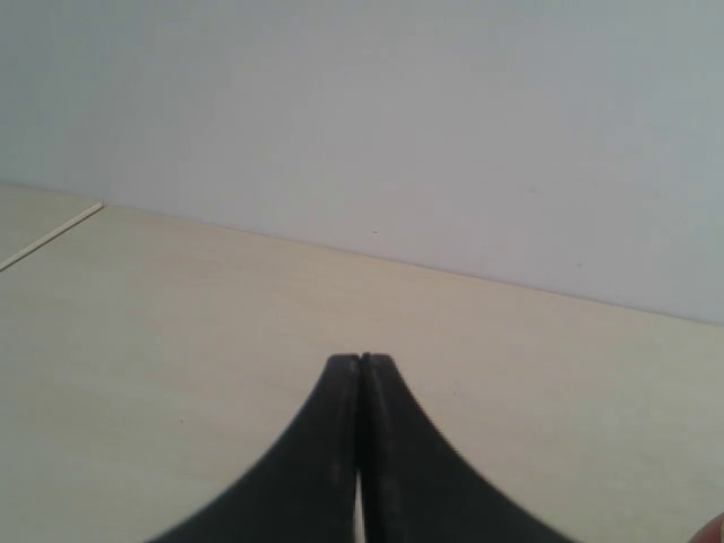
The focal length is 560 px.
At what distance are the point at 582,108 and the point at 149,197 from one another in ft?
1.683

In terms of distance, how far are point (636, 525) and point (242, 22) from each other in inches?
22.18

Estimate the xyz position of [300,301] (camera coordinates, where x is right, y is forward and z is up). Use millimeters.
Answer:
(-61, 568, -56)

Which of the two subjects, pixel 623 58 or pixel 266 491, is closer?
pixel 266 491

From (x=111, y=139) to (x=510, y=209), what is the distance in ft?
1.569

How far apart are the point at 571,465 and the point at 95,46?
619 millimetres

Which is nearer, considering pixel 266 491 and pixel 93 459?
pixel 266 491

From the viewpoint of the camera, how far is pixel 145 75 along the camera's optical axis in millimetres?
624

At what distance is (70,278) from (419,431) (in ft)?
1.761

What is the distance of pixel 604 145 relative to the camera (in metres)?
0.610

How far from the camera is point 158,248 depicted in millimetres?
623

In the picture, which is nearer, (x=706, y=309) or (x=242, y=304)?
(x=242, y=304)

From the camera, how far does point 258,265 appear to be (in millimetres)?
625

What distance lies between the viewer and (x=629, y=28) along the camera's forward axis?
1.825ft

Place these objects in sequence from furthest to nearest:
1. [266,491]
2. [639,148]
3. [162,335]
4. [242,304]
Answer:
[639,148]
[242,304]
[162,335]
[266,491]

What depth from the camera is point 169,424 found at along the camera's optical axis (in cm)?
38.8

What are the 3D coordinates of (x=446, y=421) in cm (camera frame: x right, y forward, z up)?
(6.8, 43.7, -13.7)

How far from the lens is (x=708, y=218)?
636mm

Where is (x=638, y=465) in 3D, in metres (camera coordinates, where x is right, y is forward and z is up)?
(0.213, 0.429, -0.167)

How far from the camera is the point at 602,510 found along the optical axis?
0.382m

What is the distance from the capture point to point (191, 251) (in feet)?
2.059

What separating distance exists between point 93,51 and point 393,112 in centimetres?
33.6

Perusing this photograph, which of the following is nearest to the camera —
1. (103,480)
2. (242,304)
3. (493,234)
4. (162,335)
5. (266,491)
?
(266,491)
